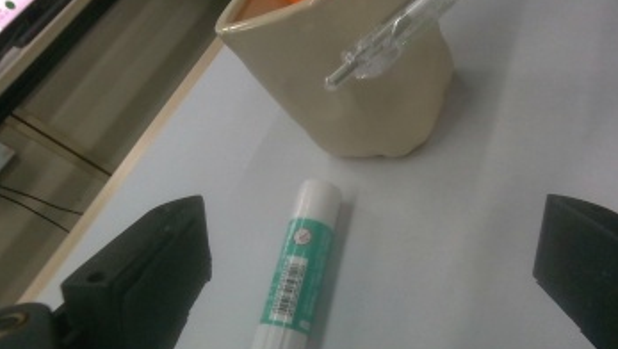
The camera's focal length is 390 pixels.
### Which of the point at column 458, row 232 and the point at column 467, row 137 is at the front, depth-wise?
point at column 458, row 232

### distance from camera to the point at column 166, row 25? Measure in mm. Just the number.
1605

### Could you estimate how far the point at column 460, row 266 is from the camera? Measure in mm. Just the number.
169

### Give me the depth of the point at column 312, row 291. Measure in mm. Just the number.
189

